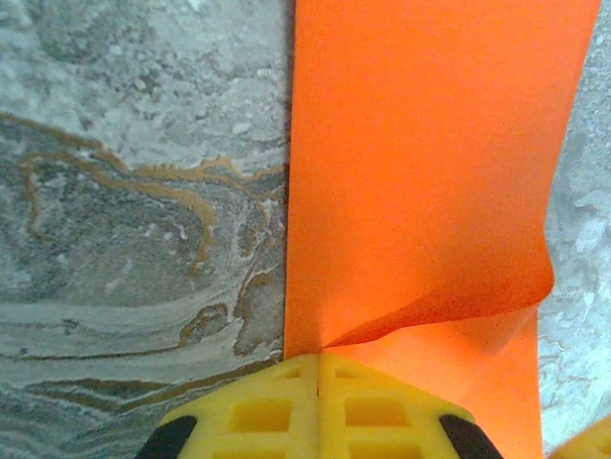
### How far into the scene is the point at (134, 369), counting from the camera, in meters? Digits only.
0.069

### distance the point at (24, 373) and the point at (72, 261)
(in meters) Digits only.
0.019

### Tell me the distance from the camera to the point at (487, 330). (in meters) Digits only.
0.128

